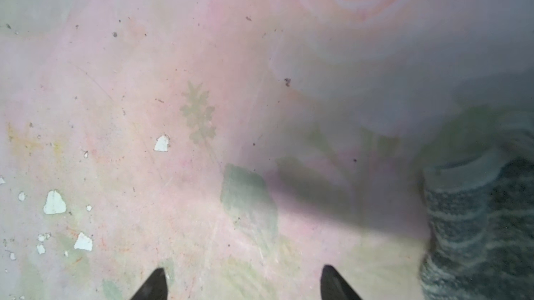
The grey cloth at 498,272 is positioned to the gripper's right.
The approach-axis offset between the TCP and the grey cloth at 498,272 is 0.012 metres.
